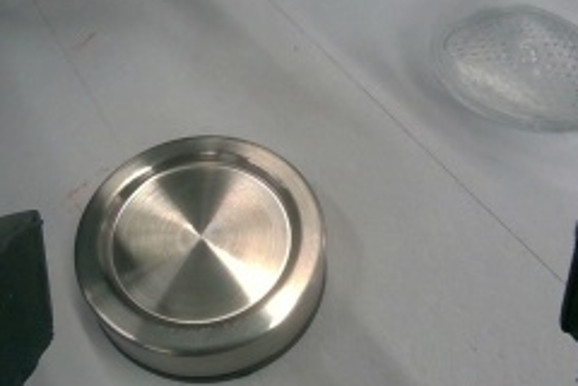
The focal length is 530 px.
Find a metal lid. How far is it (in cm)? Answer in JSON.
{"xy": [198, 254], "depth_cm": 14.6}
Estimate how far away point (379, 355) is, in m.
0.15
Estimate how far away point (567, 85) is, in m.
0.20
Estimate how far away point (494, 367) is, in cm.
14.4
